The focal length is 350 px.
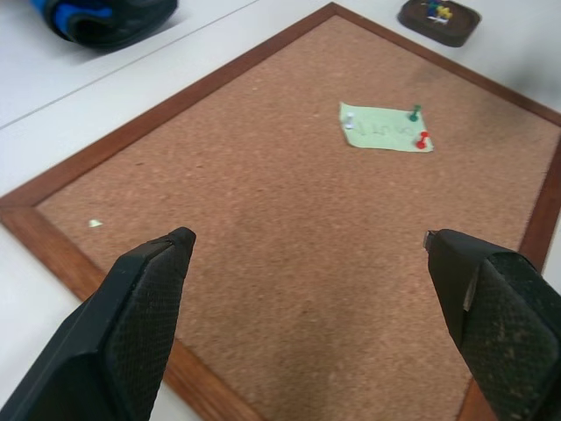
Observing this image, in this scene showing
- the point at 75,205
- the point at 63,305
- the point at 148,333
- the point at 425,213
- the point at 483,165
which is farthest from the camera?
the point at 483,165

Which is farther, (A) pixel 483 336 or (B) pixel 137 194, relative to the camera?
(B) pixel 137 194

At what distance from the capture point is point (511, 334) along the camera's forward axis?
0.06m

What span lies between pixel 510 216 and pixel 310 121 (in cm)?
16.6

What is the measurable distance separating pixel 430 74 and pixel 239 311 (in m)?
0.30

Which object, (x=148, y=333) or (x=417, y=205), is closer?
(x=148, y=333)

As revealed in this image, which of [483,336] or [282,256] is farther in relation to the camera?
[282,256]

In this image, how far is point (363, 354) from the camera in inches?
7.17

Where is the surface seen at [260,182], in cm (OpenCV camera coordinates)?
(-1.4, -2.0, 23.9)

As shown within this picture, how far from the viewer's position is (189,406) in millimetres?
159

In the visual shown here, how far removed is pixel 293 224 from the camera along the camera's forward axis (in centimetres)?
22.3

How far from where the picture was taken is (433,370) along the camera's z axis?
182 mm

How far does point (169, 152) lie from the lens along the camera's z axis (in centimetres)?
24.5

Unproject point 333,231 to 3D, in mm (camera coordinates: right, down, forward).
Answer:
(34, 12, 224)

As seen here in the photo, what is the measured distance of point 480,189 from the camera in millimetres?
261

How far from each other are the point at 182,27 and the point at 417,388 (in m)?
0.38

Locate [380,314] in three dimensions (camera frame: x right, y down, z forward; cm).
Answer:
(5.7, 5.9, 19.6)

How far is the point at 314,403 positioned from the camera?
167mm

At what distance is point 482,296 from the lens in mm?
73

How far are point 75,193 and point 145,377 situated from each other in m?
0.18

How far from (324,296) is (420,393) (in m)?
0.07

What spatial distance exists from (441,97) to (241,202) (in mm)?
225

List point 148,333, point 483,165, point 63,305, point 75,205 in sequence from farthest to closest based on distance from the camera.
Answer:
point 483,165
point 75,205
point 63,305
point 148,333
